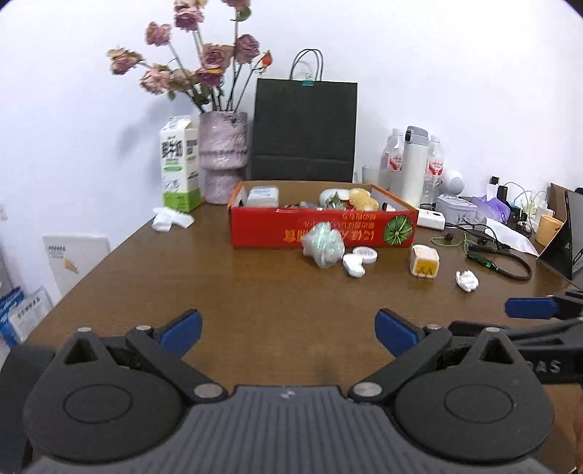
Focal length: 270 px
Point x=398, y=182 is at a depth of 65.1 cm.
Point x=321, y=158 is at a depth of 63.3 cm.
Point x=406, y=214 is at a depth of 43.6 cm.
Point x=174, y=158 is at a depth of 56.4 cm.
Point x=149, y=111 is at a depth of 67.5 cm.
